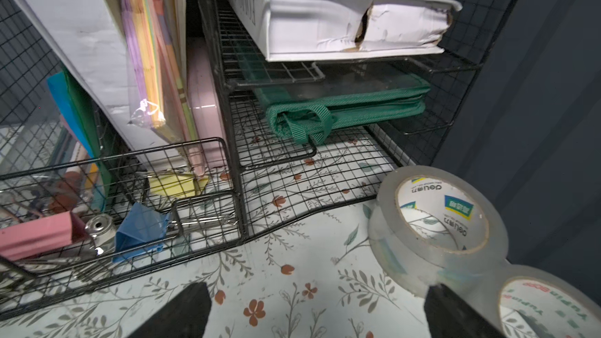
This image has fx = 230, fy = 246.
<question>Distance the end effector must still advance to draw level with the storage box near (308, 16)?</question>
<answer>About 12.0 cm</answer>
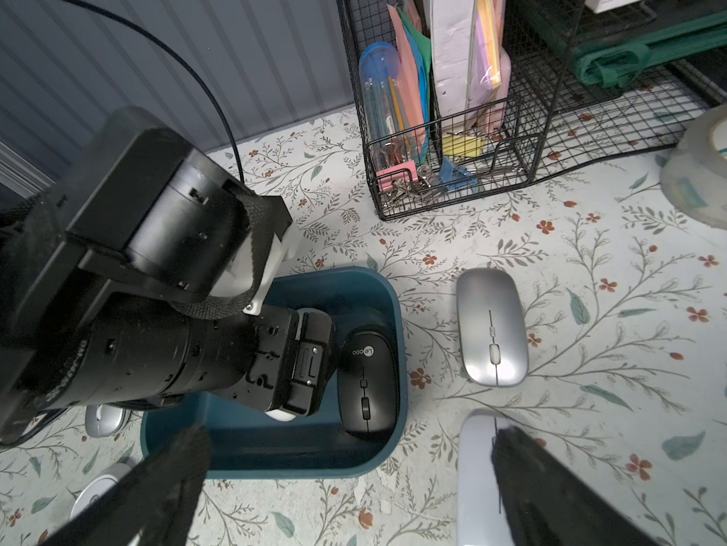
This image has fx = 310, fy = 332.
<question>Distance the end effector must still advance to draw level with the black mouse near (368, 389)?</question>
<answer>About 13.5 cm</answer>
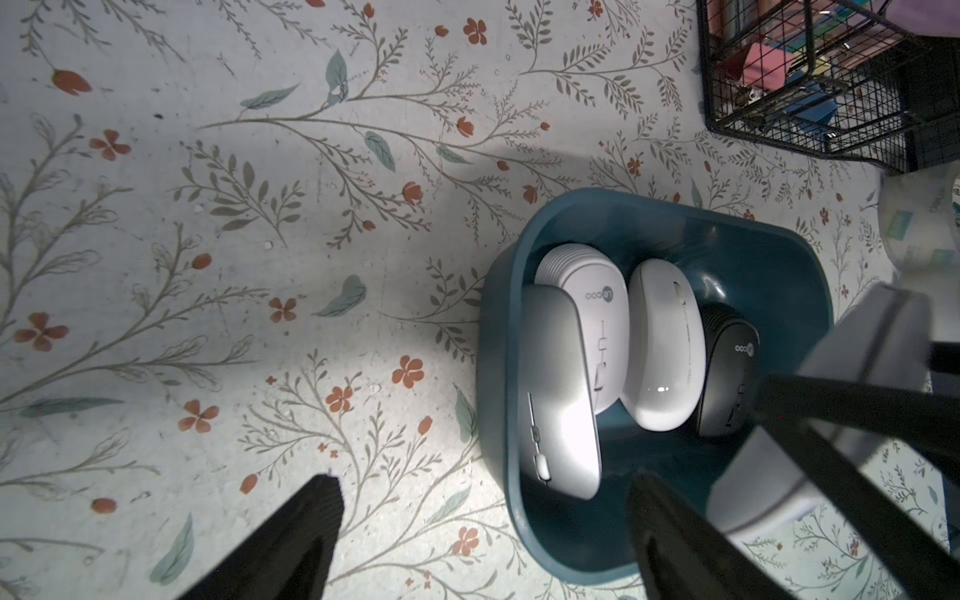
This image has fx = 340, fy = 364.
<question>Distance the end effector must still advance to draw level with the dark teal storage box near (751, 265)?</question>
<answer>About 16.8 cm</answer>
